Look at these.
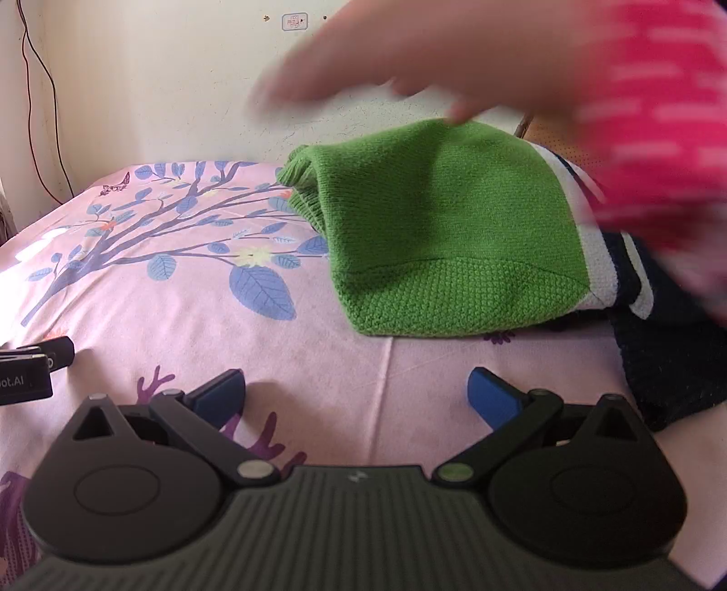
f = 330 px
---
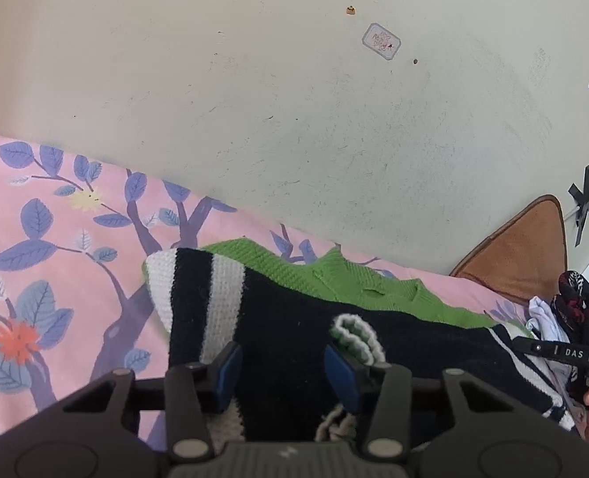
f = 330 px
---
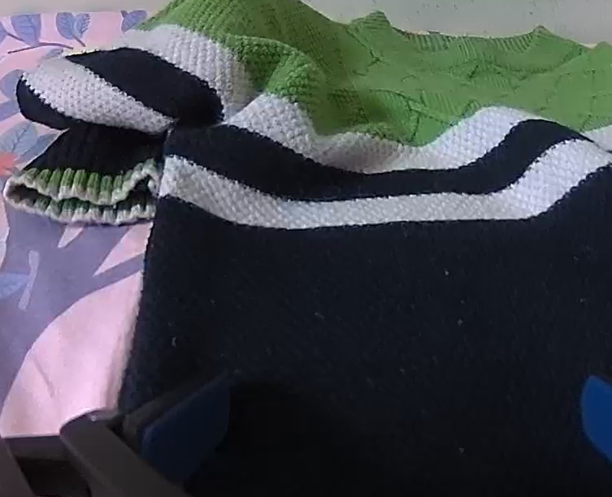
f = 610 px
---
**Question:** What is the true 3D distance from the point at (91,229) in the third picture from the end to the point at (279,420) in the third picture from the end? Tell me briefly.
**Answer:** approx 363 mm

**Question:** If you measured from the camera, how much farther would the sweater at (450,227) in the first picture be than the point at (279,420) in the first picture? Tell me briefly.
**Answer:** Estimated 46 mm.

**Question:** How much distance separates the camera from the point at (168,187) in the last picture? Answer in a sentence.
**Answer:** The point at (168,187) in the last picture sits about 217 mm away.

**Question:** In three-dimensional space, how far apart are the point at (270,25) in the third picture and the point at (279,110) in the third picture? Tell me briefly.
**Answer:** Around 59 mm, point to point.

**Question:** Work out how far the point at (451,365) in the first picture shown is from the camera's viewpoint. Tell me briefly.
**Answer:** 160 mm or so.

